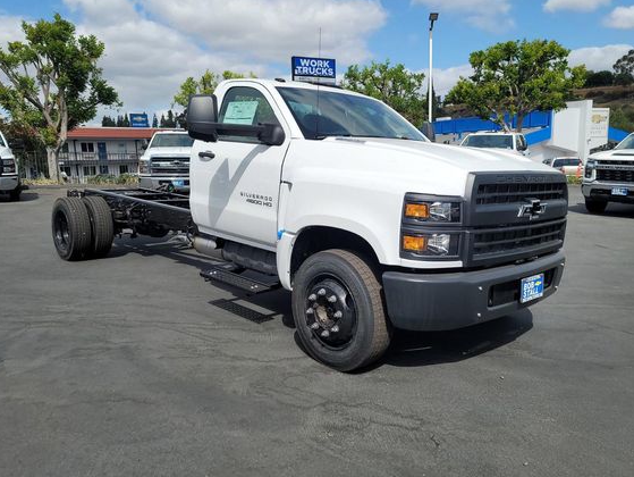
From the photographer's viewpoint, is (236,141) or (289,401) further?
(236,141)

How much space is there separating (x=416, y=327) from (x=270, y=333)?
1617 mm

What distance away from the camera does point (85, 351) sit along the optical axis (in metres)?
4.31

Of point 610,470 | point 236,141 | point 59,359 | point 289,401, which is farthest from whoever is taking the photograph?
point 236,141

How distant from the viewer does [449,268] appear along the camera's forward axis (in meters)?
3.53

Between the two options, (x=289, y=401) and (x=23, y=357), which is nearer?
(x=289, y=401)

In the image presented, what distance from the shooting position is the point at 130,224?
7.74 meters

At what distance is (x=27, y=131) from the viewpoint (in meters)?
38.2

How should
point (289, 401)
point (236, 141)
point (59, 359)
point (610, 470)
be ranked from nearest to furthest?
point (610, 470), point (289, 401), point (59, 359), point (236, 141)

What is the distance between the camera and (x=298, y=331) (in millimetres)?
4139

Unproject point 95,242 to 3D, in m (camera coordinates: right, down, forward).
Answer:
(-2.97, 0.05, 7.51)

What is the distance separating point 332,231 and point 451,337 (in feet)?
4.83

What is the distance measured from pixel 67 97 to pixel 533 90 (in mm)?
25034

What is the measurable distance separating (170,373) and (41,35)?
26458 millimetres

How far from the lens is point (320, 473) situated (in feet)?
8.91

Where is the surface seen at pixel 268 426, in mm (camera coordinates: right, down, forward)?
(-276, 1066, 3161)

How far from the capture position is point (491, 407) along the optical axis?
11.2 ft

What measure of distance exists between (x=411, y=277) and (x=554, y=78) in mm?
31872

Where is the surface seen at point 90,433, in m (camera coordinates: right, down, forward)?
(-1.24, 1.07, 3.08)

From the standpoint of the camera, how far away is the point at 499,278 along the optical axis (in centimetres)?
359

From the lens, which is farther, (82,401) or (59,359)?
(59,359)

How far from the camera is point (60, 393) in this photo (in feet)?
11.8

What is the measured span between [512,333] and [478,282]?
1.57m
